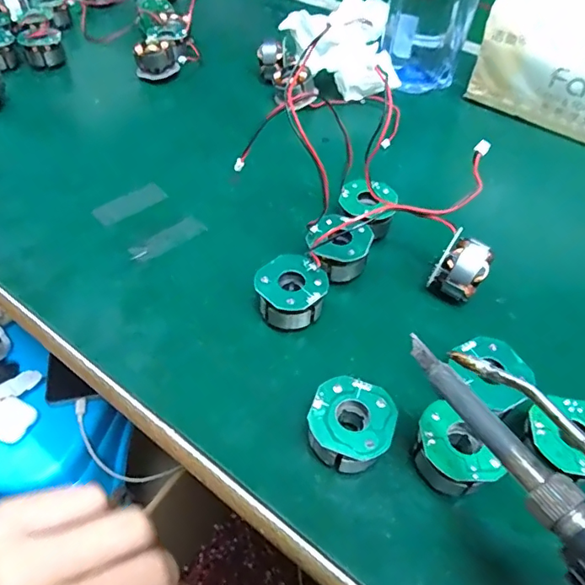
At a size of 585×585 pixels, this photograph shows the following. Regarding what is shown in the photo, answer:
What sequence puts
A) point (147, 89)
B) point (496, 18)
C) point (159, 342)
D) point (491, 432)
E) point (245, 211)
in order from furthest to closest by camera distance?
point (147, 89)
point (496, 18)
point (245, 211)
point (159, 342)
point (491, 432)

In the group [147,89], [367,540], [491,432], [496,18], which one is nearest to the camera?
[491,432]

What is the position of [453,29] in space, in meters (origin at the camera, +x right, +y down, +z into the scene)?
(0.119, -0.195, 0.359)

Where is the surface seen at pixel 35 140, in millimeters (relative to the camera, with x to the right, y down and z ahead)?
(-167, -99, 315)

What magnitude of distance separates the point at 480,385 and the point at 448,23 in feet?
0.95

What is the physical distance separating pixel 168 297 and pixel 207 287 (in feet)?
0.07

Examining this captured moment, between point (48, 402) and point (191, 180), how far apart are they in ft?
1.26

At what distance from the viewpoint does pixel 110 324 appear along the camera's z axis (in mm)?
223

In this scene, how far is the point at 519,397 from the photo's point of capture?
0.605 feet

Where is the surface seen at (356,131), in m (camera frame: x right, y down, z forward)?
(0.052, -0.129, 0.388)

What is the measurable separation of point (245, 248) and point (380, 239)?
7.5 centimetres

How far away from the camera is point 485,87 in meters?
0.36

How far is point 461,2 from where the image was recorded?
0.34 m

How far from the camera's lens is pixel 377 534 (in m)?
0.17

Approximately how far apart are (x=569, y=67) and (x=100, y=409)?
0.54 metres

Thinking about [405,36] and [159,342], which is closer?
[159,342]

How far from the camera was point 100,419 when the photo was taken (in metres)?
0.56

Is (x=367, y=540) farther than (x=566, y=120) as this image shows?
No

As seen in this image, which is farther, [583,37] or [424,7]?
[424,7]

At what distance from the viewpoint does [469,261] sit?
22.3 cm

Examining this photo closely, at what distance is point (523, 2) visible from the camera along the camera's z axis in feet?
1.04

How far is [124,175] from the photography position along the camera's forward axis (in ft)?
0.98

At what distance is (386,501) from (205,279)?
0.13 meters
